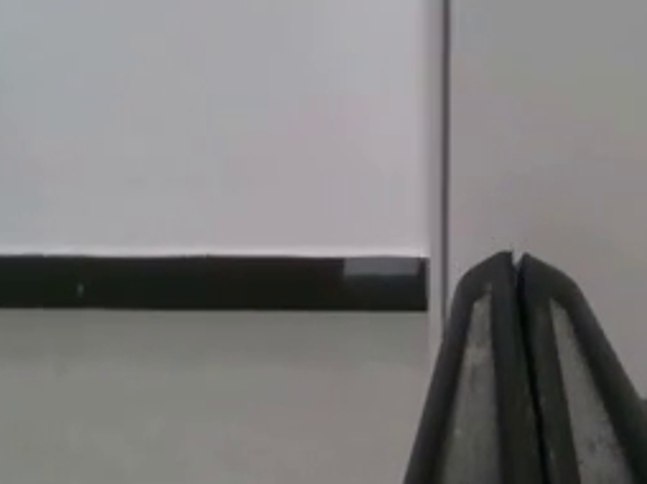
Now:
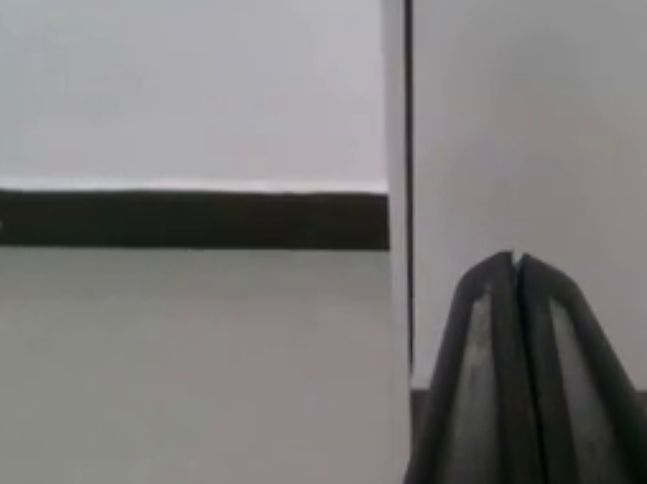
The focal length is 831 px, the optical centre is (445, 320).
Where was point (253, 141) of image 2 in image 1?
[305, 211]
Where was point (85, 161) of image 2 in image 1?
[161, 231]
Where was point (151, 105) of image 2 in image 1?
[221, 181]
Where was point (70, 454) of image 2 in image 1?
[140, 477]
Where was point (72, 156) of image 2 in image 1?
[151, 226]
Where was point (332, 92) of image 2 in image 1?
[373, 168]
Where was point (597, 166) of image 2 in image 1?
[593, 185]
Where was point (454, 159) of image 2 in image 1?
[481, 180]
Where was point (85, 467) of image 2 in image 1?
out of view
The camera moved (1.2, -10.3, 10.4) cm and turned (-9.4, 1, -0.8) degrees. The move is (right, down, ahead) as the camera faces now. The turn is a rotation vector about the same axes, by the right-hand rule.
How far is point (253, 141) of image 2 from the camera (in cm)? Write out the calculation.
In image 1: (305, 211)
Lens distortion: small
Corrected for the turn = (305, 211) rotated by (9.4, -1, 0.8) degrees = (287, 65)
Parallax in y = 65 − 141 = -76 px
Pixels from centre = 65 − 320 = -255 px
Depth = (focal length × move down − pixels from centre × move ahead) / parallax = (831 × (-10.3) − (-255) × 10.4) / (-76) = (-8559.3 − (-2652)) / (-76) = -5907.3 / (-76) = 77.7 cm
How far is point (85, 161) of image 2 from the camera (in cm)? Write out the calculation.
In image 1: (161, 231)
Lens distortion: small
Corrected for the turn = (161, 231) rotated by (9.4, -1, 0.8) degrees = (137, 84)
Parallax in y = 84 − 161 = -77 px
Pixels from centre = 84 − 320 = -236 px
Depth = (focal length × move down − pixels from centre × move ahead) / parallax = (831 × (-10.3) − (-236) × 10.4) / (-77) = (-8559.3 − (-2454.4)) / (-77) = -6104.9 / (-77) = 79.3 cm
